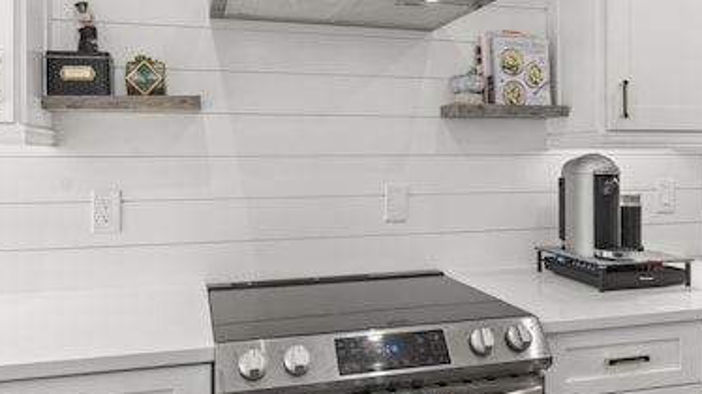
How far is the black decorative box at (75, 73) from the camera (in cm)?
194.0
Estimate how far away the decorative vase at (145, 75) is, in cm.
203.9
